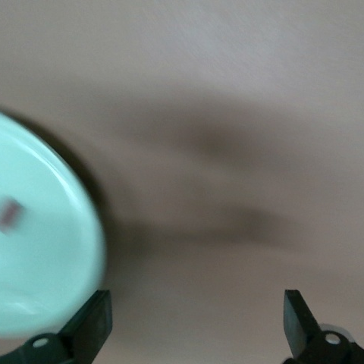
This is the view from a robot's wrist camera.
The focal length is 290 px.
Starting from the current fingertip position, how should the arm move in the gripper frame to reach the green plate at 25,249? Left 5.9 in / up 0.0 in / forward 3.2 in.
